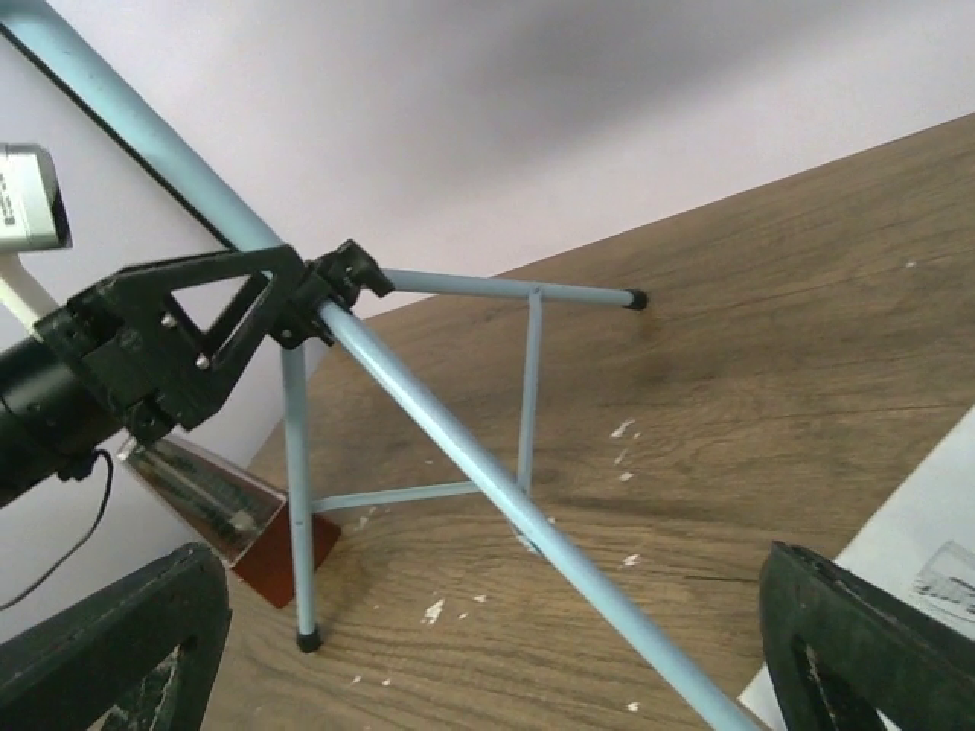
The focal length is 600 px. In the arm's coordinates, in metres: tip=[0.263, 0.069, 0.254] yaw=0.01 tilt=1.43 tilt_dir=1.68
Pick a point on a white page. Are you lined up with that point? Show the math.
White page: pixel (916, 544)
Spot straight below the gripper: below the image
Offset right in the image ≈ 0.081 m
Offset up in the image ≈ 0.118 m
Image right, in the arm's axes = (cos(yaw), sin(yaw)) = (cos(0.01), sin(0.01)) = (1.000, 0.010)
Image up, in the arm's axes = (-sin(yaw), cos(yaw)) = (-0.010, 1.000)
Move = offset right × image right + offset up × image up = 0.081 × (1.000, 0.010) + 0.118 × (-0.010, 1.000) = (0.080, 0.119) m
Target = tip + move = (0.263, 0.069) + (0.080, 0.119) = (0.343, 0.188) m
Length of the move = √(0.080² + 0.119²) = 0.143 m
Lined up (within 0.02 m)? 0.143 ≥ 0.02, so no
